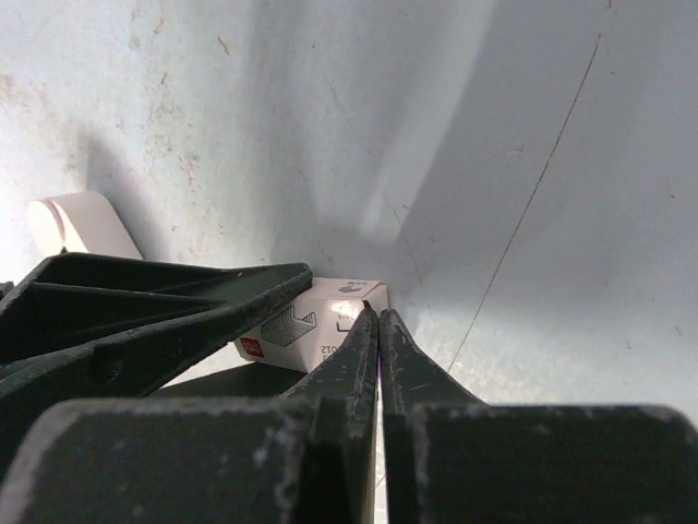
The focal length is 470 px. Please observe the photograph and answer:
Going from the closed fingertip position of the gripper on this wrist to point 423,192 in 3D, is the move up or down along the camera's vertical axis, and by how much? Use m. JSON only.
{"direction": "up", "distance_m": 0.039}

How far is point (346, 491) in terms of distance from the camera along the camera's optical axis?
5.6cm

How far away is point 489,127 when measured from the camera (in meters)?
0.122

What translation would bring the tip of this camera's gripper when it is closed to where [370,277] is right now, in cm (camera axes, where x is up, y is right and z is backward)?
(1.3, -0.2, -1.0)

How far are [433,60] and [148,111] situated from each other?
0.131 meters

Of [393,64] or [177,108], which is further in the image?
[177,108]

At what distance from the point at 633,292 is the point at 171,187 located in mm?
179

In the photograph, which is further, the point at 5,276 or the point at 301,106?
the point at 5,276

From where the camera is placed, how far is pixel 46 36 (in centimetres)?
23.0

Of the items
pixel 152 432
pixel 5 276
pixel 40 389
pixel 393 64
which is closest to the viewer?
pixel 152 432

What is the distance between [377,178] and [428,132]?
0.87 inches

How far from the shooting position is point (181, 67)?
0.601 feet

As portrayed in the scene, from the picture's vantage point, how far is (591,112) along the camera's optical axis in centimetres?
10.7

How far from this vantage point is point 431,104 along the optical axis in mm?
130

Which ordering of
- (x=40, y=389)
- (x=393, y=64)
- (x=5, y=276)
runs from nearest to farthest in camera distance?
(x=40, y=389)
(x=393, y=64)
(x=5, y=276)

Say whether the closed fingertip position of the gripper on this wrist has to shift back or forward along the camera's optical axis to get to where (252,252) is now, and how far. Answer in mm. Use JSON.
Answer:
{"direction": "forward", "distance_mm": 41}

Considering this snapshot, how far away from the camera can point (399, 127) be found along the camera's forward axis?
137mm

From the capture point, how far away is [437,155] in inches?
5.23

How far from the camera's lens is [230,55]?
0.548 feet

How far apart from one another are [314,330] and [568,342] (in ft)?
0.259

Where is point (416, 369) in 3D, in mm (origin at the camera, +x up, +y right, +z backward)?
(-22, 14, -93)

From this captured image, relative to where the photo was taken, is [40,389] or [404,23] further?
[404,23]

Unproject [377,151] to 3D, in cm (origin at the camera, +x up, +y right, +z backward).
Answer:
(3.4, 0.9, -14.4)

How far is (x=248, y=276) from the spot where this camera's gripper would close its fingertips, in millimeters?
47

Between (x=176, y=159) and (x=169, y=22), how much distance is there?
0.170 ft

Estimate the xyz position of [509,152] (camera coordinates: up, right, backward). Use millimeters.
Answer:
(29, 42, -121)

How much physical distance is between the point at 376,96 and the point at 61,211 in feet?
0.530
